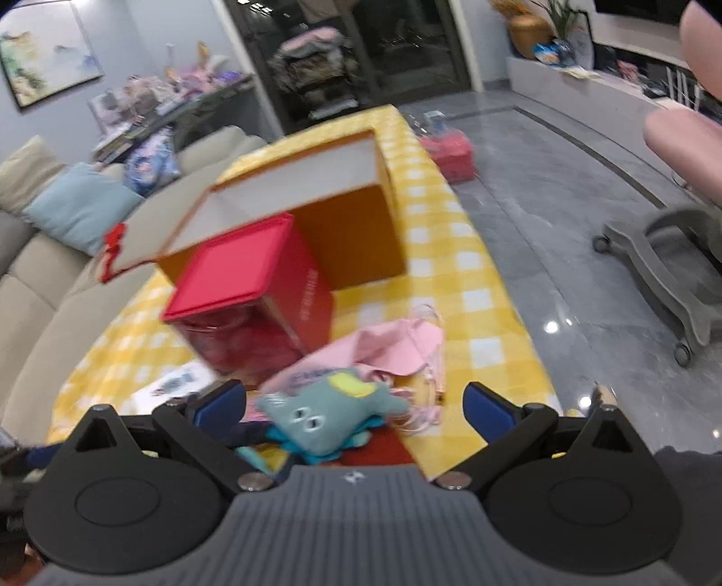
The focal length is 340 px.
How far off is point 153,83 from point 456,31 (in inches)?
88.74

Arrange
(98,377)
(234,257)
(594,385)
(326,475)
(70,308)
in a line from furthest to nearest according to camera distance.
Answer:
(70,308)
(594,385)
(98,377)
(234,257)
(326,475)

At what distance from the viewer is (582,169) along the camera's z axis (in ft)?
3.474

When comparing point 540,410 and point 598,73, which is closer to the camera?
point 540,410

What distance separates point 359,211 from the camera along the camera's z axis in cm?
31.3

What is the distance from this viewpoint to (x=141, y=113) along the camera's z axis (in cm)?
149.0

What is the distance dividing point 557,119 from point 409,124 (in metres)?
0.954

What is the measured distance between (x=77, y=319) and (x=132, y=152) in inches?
47.07

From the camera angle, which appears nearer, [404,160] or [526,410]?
[526,410]

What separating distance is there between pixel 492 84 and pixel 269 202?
2.587 metres

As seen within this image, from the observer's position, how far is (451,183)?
49.13 inches

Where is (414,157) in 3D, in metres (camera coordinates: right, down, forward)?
(0.109, -0.275, 0.587)

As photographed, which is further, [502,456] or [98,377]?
[98,377]

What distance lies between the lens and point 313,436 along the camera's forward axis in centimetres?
18.8

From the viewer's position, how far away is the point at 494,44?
6.180 feet

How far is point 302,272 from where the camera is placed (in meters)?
0.301

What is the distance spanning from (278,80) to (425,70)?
119.7cm

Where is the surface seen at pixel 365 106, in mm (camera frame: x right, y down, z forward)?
(69, -1583, 2377)

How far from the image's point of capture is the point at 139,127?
4.516 feet

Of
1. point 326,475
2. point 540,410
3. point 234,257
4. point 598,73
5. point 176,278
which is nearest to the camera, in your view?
point 326,475

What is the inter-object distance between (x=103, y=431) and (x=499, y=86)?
2.983 m

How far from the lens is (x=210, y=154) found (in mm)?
1274

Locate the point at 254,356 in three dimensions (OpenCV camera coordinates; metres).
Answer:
(-0.091, 0.047, 0.289)
